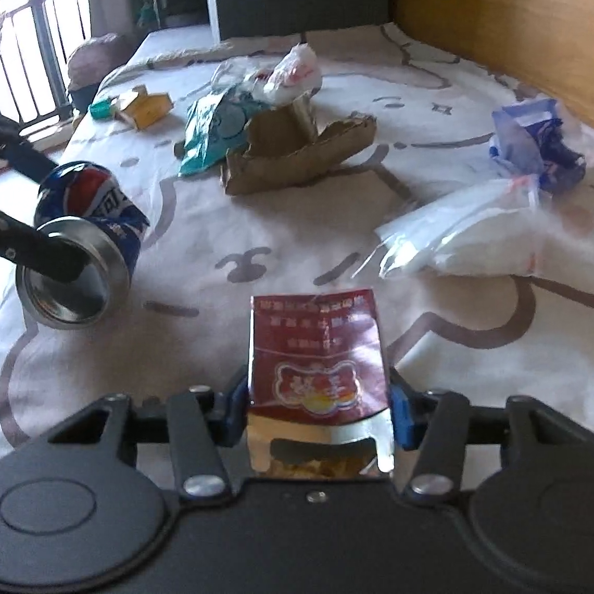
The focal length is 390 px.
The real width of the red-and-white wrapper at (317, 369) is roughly 1.8 inches.
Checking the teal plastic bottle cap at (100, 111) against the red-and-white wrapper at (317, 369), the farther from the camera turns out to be the teal plastic bottle cap.
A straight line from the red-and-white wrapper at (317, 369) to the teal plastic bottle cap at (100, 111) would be 20.6 inches long.
